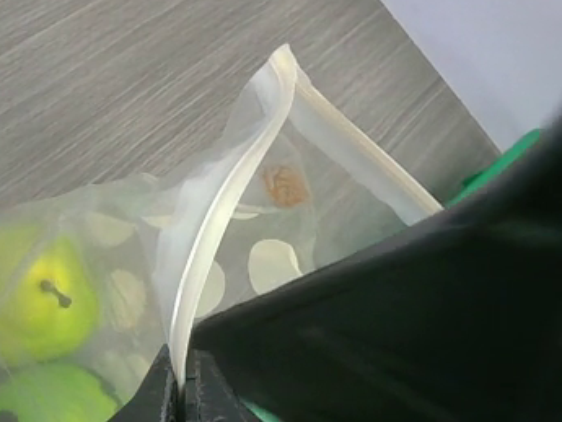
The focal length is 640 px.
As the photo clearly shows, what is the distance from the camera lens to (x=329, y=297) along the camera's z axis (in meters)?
0.14

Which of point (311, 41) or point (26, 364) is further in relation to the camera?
point (311, 41)

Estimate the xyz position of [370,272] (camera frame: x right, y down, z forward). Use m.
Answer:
(0.018, 0.013, 0.132)

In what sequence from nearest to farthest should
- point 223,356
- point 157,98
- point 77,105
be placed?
point 223,356 < point 77,105 < point 157,98

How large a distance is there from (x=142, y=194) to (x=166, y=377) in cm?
29.7

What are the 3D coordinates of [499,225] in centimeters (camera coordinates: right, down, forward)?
(3.7, 0.3, 11.3)

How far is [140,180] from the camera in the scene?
412 millimetres

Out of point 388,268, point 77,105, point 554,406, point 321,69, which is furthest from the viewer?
point 321,69

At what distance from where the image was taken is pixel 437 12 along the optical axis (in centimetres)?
63.7

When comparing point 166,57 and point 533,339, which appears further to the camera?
point 166,57

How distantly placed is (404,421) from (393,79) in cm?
47.8

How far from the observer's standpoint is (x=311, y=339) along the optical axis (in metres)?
0.14

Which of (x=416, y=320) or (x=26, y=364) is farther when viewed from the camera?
(x=26, y=364)

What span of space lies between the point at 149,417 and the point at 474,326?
63mm

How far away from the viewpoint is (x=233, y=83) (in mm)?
485

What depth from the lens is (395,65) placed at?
588 millimetres

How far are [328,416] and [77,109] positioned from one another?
0.32 metres

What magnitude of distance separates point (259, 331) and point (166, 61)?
1.141 feet

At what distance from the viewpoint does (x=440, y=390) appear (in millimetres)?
129

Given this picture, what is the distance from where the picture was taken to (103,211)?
0.38 m

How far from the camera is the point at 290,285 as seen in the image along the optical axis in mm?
149

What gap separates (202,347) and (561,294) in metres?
0.08

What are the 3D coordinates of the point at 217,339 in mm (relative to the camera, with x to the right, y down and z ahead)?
(-16, 31, 154)
